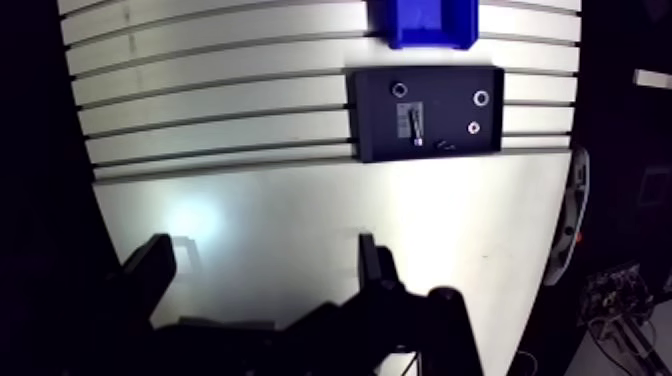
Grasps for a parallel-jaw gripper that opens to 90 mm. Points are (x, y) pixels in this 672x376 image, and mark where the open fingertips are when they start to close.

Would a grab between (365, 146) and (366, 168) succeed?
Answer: No

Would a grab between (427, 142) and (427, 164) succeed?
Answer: Yes

